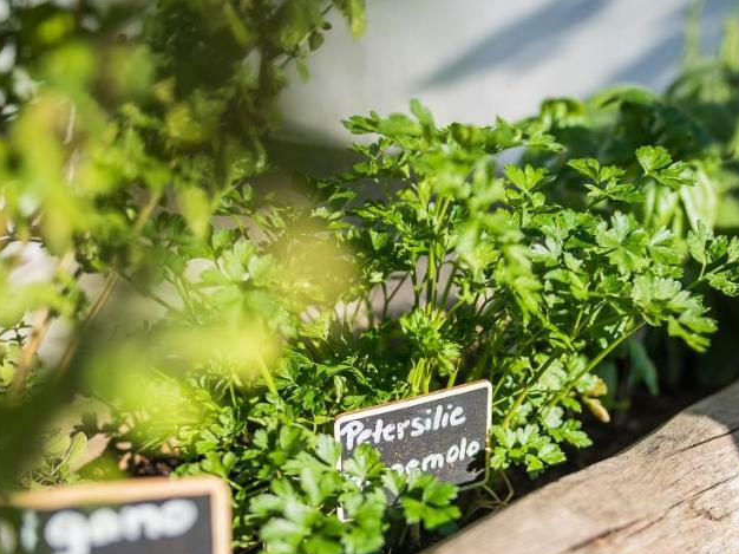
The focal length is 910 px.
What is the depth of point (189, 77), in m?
0.328
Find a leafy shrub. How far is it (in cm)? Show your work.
Pixel: (414, 326)
Edges: (146, 454), (686, 173)
Size in pixels = sqrt((686 - 146)**2 + (454 - 173)**2) = 609 px
Actual size ~ 27.3 cm
Depth = focal length * actual size / size in pixels = 910 * 27.3 / 609 = 40.8 cm
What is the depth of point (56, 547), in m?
0.309
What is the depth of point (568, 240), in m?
0.415
